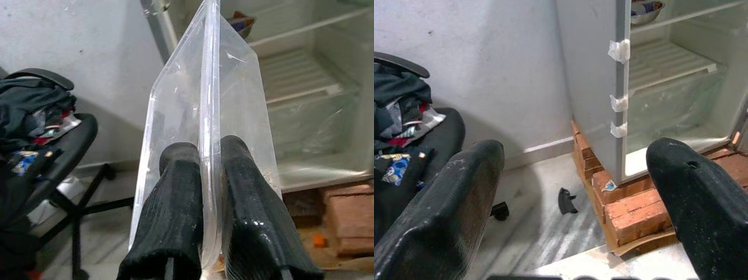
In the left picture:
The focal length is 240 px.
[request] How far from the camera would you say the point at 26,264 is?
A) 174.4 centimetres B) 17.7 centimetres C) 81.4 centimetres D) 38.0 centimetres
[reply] C) 81.4 centimetres
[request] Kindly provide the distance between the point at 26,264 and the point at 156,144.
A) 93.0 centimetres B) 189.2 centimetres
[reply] A) 93.0 centimetres
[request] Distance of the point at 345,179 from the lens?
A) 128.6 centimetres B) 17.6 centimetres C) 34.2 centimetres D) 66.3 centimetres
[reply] D) 66.3 centimetres
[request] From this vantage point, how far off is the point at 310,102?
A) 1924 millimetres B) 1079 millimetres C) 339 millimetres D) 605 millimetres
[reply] D) 605 millimetres
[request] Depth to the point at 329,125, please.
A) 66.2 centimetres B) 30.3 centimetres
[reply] A) 66.2 centimetres
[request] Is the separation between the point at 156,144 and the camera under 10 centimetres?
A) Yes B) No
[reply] B) No
